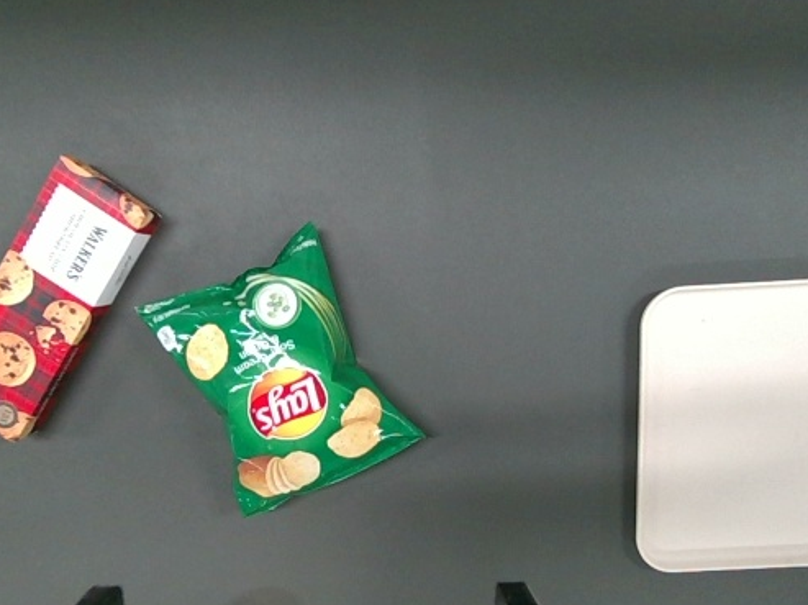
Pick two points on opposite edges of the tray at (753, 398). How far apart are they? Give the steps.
Physical size ~ 25.5 cm
Opposite edges: (753, 284), (753, 566)
Size in pixels = 566 - 284 = 282 px
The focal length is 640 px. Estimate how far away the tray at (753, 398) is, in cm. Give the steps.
Distance = focal length * physical size / size in pixels = 640 * 25.5 / 282 = 57.9 cm
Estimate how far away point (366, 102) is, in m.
0.510
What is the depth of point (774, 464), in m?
0.562
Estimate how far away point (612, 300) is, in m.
0.538
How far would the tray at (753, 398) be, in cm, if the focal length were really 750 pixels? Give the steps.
Distance = focal length * physical size / size in pixels = 750 * 25.5 / 282 = 67.8 cm
